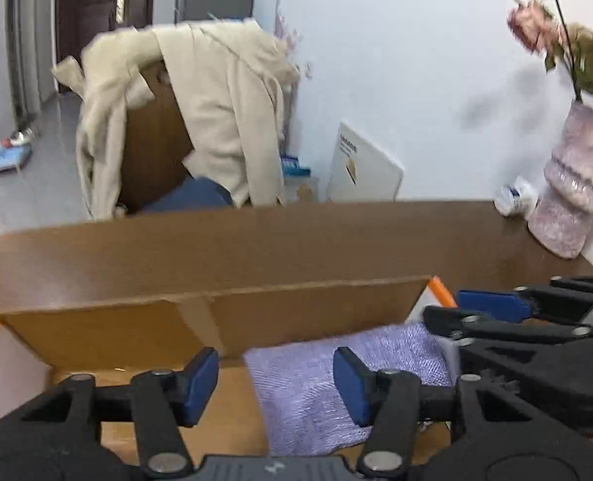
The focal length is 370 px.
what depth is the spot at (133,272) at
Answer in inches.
13.1 inches
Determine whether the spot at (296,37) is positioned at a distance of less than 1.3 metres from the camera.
No
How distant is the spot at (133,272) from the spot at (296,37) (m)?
1.735 metres
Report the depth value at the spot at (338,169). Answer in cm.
139.4 centimetres
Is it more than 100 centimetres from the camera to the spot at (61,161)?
Yes
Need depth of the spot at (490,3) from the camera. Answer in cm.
61.7 centimetres
